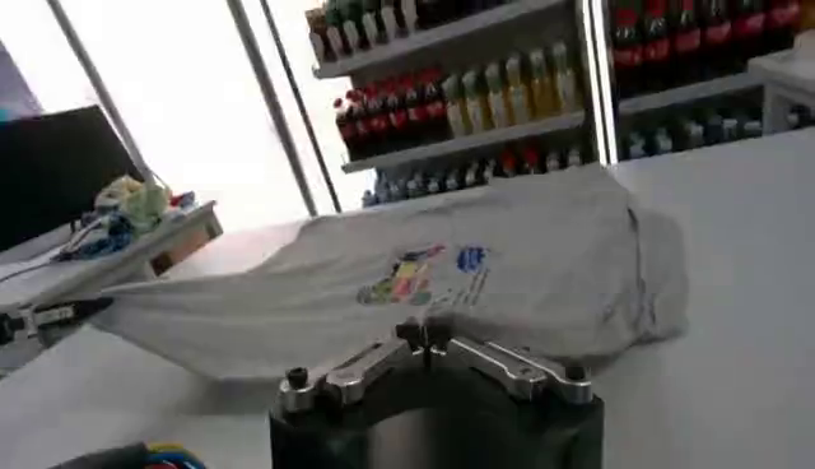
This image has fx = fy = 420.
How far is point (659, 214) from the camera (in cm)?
47.6
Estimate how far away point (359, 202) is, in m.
2.46
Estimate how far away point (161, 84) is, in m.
2.57
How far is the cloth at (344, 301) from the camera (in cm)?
42.7
